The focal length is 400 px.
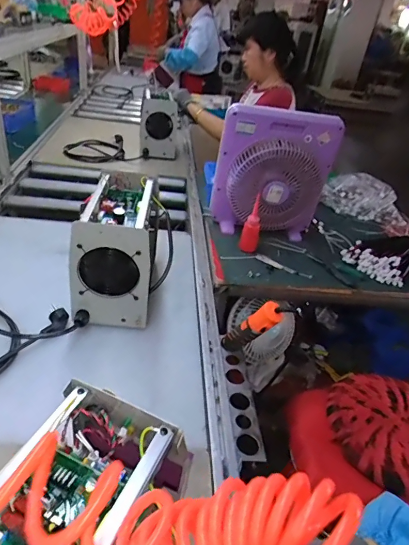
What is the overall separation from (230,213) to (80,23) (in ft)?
4.99

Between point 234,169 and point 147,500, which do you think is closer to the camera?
point 147,500

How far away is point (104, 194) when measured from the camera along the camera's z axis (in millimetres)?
851

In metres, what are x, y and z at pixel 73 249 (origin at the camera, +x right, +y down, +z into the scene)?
(-0.239, -0.042, 0.725)

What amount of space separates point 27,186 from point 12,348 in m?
0.89

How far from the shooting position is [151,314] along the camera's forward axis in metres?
0.87

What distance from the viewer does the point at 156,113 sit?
170.7 centimetres

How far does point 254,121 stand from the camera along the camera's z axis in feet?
3.42

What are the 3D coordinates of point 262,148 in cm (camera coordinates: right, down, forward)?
(15.7, -33.5, 107.0)

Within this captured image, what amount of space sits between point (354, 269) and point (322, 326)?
40.8 cm

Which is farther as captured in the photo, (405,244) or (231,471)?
(405,244)

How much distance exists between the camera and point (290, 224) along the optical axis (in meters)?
1.20

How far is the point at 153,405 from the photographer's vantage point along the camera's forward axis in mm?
717

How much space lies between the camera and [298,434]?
911 mm

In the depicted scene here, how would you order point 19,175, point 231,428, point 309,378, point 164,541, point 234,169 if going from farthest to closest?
point 19,175 → point 309,378 → point 234,169 → point 231,428 → point 164,541

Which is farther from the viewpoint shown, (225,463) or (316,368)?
(316,368)

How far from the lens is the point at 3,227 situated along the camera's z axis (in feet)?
3.51

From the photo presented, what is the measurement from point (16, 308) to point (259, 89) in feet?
4.95

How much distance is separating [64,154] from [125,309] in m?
1.12

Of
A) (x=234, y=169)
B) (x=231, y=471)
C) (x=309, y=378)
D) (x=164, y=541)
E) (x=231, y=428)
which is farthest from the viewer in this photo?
(x=309, y=378)

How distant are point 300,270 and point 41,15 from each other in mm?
1875

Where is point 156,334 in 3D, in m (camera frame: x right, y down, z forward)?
(-0.101, 0.131, 0.835)

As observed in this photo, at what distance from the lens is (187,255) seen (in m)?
1.11
